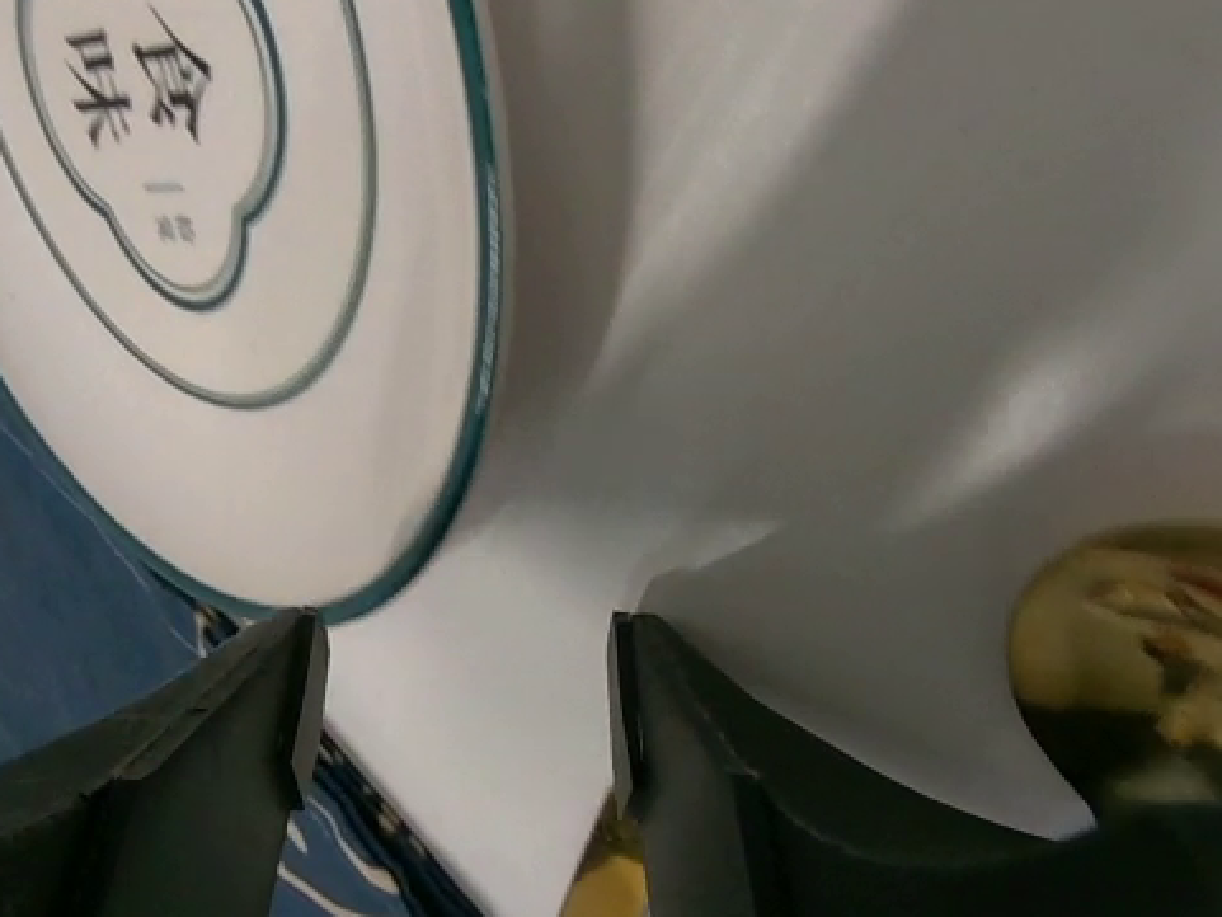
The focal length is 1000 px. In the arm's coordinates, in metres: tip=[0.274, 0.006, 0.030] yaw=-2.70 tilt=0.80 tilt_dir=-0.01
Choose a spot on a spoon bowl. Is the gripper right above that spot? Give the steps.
Spoon bowl: pixel (1167, 643)
Going straight down, the gripper lands at: (538, 587)
Gap right in the picture ≈ 0.081 m
Gap up in the picture ≈ 0.035 m, ignoring height (the point only appears below the landing spot because of the viewpoint)
Picture right, in the arm's axes = (cos(yaw), sin(yaw)) = (cos(-2.70), sin(-2.70)) = (-0.904, -0.427)
Picture up, in the arm's axes = (-sin(yaw), cos(yaw)) = (0.427, -0.904)
Move = gap right * picture right + gap up * picture up = 0.081 * (-0.904, -0.427) + 0.035 * (0.427, -0.904) = (-0.058, -0.066) m
New position = tip + move = (0.274, 0.006) + (-0.058, -0.066) = (0.216, -0.060) m
Distance to move = sqrt((-0.058)^2 + (-0.066)^2) = 0.088 m
Lined up (within 0.02 m)? 0.088 >= 0.02, so no
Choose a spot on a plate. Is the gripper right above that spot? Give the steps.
Plate: pixel (201, 186)
Going straight down, the gripper lands at: (538, 587)
Gap right in the picture ≈ -0.071 m
Gap up in the picture ≈ 0.053 m
Picture right, in the arm's axes = (cos(yaw), sin(yaw)) = (cos(-2.70), sin(-2.70)) = (-0.904, -0.427)
Picture up, in the arm's axes = (-sin(yaw), cos(yaw)) = (0.427, -0.904)
Move = gap right * picture right + gap up * picture up = -0.071 * (-0.904, -0.427) + 0.053 * (0.427, -0.904) = (0.087, -0.018) m
New position = tip + move = (0.274, 0.006) + (0.087, -0.018) = (0.361, -0.012) m
Distance to move = sqrt(0.087^2 + (-0.018)^2) = 0.089 m
Lined up (within 0.02 m)? 0.089 >= 0.02, so no
